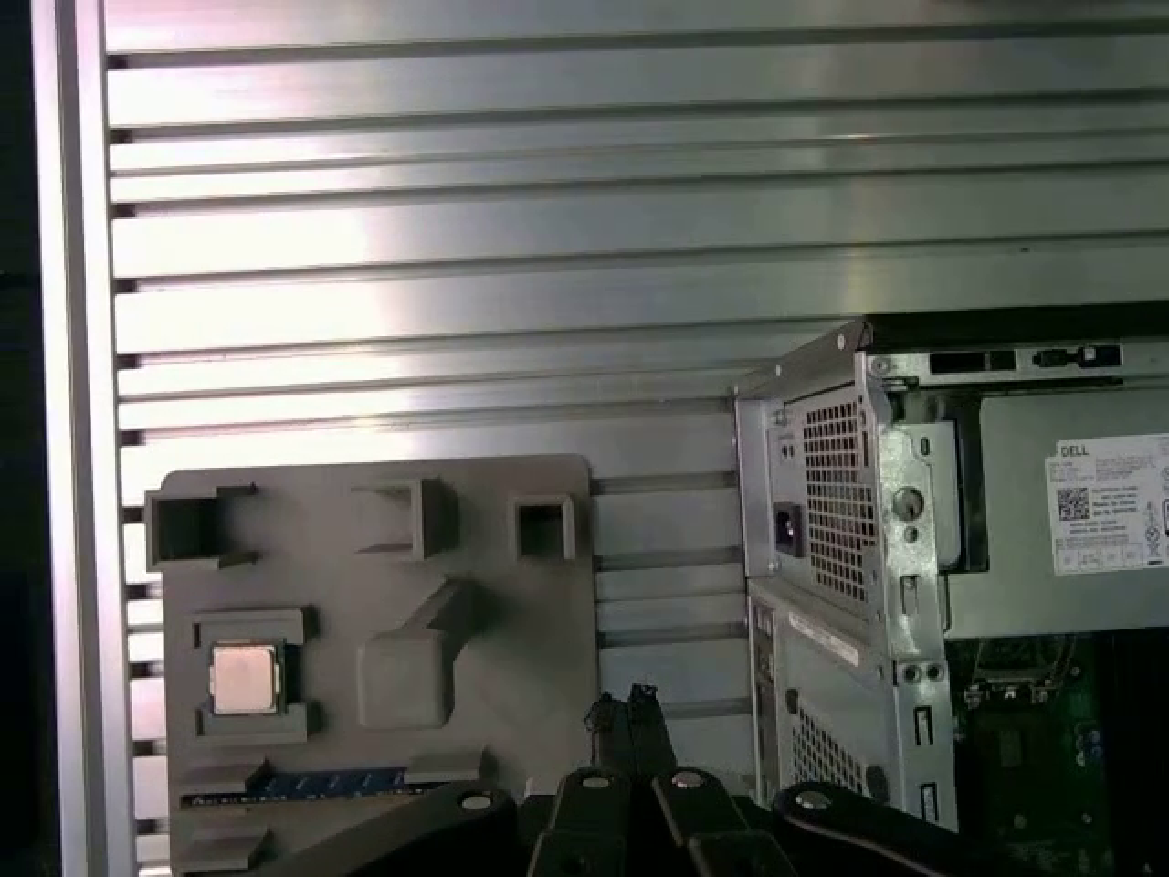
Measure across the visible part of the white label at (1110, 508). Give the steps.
True span ≈ 4.2 cm
Opposite edges: (1106, 439), (1114, 571)
Span in pixels = √((1114 − 1106)² + (571 − 439)²) = 132 px
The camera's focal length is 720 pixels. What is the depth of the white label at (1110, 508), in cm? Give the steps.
Distance = focal length × true span ÷ span in pixels = 720 × 4.2 ÷ 132 = 22.9 cm
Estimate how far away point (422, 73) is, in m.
0.38
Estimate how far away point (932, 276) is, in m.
0.39
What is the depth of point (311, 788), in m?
0.35
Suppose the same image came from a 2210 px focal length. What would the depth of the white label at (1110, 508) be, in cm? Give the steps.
Distance = focal length × true span ÷ span in pixels = 2210 × 4.2 ÷ 132 = 70.3 cm
